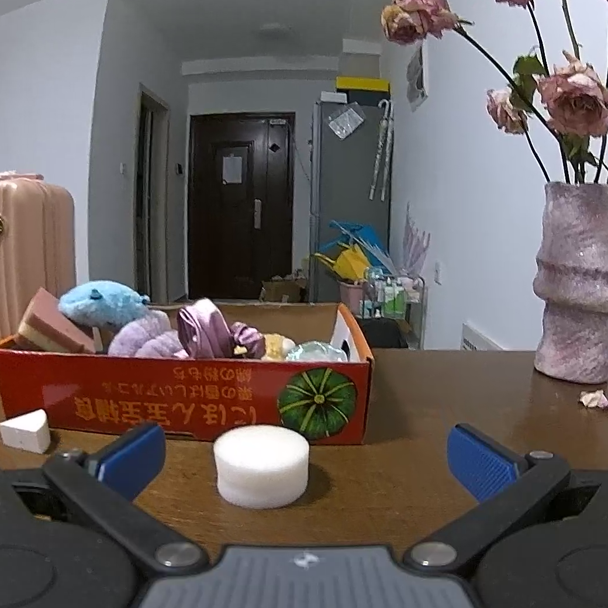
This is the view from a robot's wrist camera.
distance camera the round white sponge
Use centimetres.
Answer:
25.0
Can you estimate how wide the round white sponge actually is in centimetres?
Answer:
5.9
